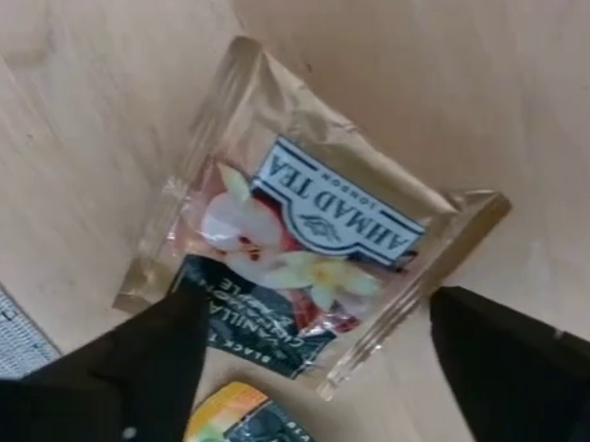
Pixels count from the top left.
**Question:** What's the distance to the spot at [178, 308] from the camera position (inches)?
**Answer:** Around 3.3in

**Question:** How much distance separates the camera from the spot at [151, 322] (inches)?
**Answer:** Around 3.0in

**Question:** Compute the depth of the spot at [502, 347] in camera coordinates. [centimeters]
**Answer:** Around 7.7cm

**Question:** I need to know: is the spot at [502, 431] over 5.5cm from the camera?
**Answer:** Yes

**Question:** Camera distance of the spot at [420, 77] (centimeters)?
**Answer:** Around 8.7cm

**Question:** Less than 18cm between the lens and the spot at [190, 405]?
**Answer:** Yes

